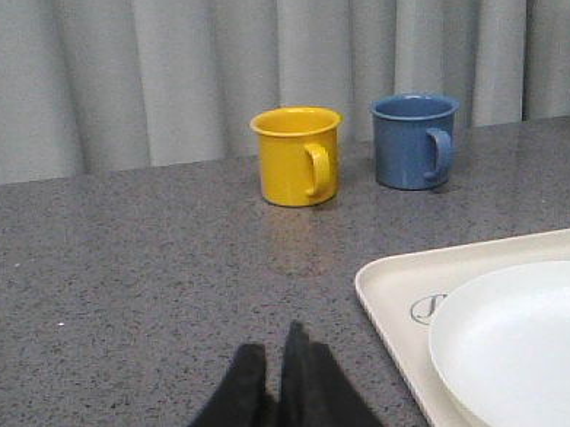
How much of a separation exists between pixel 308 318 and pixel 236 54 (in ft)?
1.190

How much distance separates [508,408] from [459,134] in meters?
0.456

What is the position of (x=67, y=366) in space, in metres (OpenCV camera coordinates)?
(-0.128, 0.090, 0.421)

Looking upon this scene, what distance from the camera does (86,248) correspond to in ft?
1.864

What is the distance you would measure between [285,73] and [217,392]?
64.8cm

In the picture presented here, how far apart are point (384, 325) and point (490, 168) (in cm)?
29.6

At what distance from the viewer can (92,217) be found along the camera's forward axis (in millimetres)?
627

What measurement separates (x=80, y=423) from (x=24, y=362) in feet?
0.254

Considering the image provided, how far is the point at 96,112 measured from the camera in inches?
28.50

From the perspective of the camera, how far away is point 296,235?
22.26 inches

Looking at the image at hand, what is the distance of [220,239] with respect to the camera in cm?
56.6

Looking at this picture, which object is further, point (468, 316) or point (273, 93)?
point (273, 93)

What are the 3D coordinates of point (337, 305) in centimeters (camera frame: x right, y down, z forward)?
(3.4, 6.0, 46.5)

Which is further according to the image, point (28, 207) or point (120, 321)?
point (28, 207)

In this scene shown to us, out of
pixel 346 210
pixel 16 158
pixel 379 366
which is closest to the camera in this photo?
pixel 379 366

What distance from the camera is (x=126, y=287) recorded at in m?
0.504

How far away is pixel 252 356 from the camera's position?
0.116m

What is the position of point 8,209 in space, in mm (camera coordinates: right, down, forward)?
(-253, -4, 657)

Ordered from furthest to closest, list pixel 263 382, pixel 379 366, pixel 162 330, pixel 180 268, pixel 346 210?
1. pixel 346 210
2. pixel 180 268
3. pixel 162 330
4. pixel 379 366
5. pixel 263 382

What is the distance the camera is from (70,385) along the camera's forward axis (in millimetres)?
404

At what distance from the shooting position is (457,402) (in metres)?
0.342

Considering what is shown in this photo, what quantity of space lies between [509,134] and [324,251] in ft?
1.060

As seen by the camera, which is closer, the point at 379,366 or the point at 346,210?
the point at 379,366
